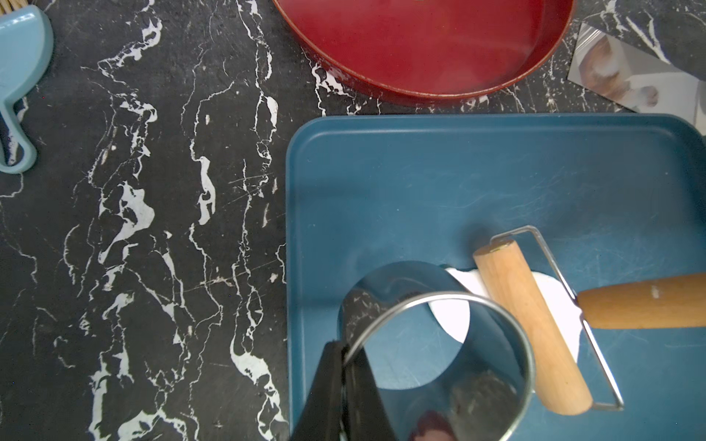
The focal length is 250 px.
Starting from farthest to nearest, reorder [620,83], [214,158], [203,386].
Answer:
[620,83] > [214,158] > [203,386]

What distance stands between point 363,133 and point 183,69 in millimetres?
164

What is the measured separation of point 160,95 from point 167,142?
0.04 metres

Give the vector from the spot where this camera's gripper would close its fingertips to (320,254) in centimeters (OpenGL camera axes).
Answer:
(-2.0, 2.2, -9.7)

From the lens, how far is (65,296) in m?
0.17

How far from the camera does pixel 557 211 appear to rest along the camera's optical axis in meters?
0.21

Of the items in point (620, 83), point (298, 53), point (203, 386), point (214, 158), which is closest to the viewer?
point (203, 386)

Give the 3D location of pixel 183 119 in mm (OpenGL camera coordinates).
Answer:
(-134, 75, -204)

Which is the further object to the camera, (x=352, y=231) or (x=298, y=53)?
(x=298, y=53)

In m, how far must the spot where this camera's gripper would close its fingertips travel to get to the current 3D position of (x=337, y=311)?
0.09

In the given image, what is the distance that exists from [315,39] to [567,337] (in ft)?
1.02

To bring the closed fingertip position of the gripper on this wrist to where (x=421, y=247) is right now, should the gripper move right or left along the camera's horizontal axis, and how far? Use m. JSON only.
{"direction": "right", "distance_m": 0.061}

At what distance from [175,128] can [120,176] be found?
53mm

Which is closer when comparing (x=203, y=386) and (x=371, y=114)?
(x=203, y=386)

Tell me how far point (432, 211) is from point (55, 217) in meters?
0.29

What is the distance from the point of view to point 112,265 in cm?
18.0

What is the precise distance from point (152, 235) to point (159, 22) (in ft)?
0.58

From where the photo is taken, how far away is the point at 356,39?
0.23 meters

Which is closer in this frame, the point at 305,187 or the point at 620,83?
the point at 305,187

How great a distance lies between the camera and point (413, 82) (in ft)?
0.75

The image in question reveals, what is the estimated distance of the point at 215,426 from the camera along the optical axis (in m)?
0.17

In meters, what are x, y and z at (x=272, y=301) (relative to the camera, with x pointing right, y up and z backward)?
(-0.055, -0.060, -0.184)

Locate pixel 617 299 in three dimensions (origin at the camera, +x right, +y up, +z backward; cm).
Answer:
(17.4, -5.0, -15.8)

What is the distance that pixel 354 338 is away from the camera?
0.276ft

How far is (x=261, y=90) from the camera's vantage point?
0.21 meters

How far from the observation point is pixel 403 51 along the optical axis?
23.3cm

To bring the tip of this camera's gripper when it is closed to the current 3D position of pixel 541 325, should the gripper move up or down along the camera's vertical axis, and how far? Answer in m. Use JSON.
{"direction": "down", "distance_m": 0.021}
